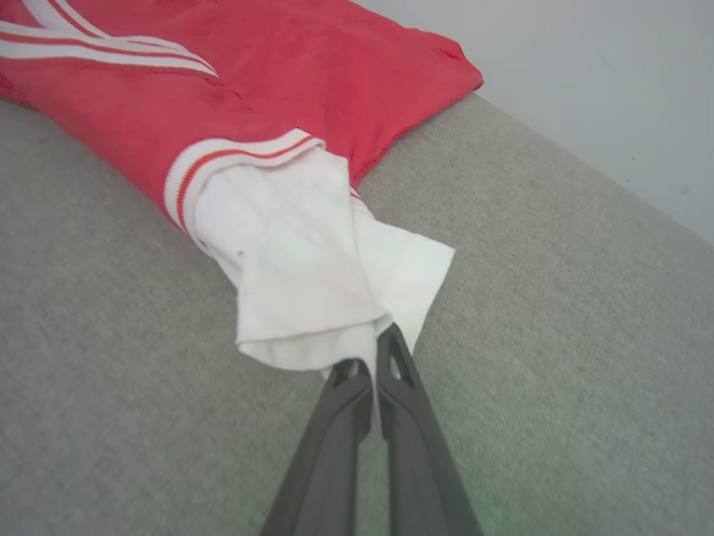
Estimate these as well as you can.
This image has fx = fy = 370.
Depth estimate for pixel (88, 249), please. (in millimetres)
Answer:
160 millimetres
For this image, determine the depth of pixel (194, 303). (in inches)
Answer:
6.1 inches
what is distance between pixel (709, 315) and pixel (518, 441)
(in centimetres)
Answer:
16.4 centimetres
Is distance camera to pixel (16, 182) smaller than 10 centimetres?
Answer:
no
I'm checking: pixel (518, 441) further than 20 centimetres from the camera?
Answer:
no
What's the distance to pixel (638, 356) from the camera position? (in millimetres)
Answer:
178 millimetres
